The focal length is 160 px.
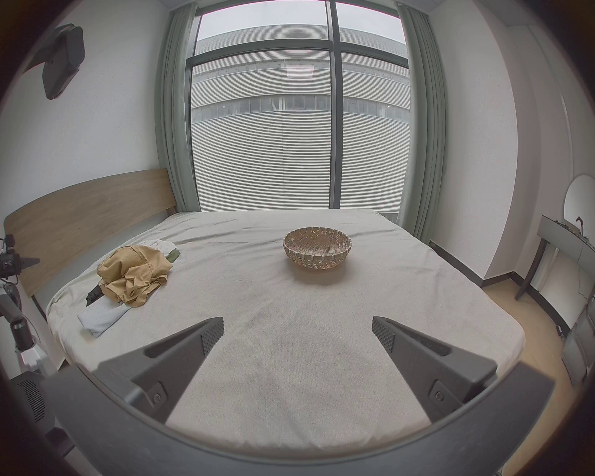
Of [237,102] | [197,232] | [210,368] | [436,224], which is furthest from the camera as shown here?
[436,224]

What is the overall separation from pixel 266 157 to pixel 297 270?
1208mm

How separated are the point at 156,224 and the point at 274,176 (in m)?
1.208

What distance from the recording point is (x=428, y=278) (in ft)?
1.670

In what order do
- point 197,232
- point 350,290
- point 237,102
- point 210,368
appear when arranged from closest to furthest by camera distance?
point 210,368
point 350,290
point 197,232
point 237,102

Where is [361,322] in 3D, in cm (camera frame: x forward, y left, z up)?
(36.8, -16.6, -21.5)

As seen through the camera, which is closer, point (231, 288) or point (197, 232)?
point (231, 288)

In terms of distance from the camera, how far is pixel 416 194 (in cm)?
128.2

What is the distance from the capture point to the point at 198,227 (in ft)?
3.358

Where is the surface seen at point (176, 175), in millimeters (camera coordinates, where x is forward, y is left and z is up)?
(1258, 1161, 610)

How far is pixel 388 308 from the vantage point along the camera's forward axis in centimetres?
40.0

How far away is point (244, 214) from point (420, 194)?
164.1cm

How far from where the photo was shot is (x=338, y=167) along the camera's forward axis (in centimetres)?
132.6

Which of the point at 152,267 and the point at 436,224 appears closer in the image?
the point at 152,267

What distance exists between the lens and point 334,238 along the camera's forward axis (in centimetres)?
73.4

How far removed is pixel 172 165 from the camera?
3.928 ft

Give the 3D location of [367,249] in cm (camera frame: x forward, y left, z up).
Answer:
(73.0, -33.8, -5.2)

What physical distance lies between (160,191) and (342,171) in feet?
5.565

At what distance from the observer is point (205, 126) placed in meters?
1.226

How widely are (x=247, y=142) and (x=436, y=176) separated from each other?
1837 mm

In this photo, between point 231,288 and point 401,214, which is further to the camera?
point 401,214

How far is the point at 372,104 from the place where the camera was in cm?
109.3

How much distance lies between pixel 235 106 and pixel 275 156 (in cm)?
62.0
